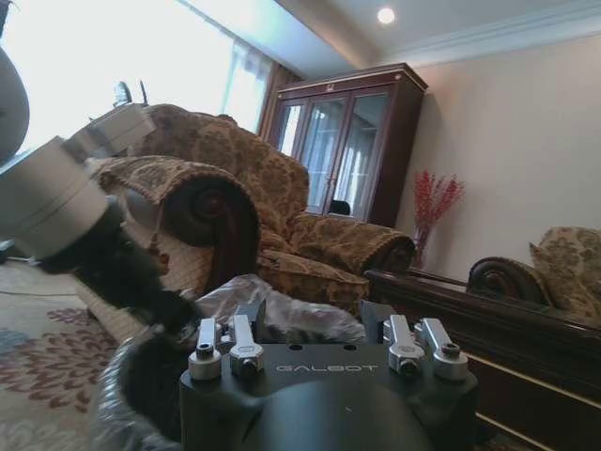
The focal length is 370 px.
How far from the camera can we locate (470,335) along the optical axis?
0.67 m

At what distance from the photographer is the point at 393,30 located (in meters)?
3.36

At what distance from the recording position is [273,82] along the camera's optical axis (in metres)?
4.18

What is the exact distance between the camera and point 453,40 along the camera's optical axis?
3214 millimetres

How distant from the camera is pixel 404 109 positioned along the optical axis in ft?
10.26

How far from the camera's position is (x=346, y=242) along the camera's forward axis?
165.3cm

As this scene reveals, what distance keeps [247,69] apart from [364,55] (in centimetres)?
124.5

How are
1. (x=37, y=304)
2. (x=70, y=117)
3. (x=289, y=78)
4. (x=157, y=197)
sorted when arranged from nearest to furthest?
(x=157, y=197)
(x=37, y=304)
(x=70, y=117)
(x=289, y=78)

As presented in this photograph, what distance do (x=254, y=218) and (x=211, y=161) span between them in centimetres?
68.2

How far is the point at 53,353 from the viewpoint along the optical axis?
1.17 m

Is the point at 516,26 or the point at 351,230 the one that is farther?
the point at 516,26

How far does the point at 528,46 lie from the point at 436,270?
1856 mm

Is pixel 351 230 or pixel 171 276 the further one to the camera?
pixel 351 230

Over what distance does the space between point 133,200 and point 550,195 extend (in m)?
2.65

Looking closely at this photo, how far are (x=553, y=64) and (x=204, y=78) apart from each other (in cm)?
295.9

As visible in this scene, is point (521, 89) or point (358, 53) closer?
point (521, 89)

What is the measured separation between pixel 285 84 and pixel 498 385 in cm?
421.1

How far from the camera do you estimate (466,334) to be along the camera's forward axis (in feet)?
2.23

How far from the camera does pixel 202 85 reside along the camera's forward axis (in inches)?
142.00

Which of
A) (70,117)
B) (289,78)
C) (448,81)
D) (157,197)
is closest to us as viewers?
(157,197)

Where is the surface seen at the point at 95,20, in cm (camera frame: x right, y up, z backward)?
(-160.5, 164.9, -286.8)

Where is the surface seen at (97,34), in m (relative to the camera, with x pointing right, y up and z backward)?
(-1.604, 1.552, -2.895)

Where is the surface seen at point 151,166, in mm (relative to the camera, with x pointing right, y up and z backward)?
(-404, 170, -1010)
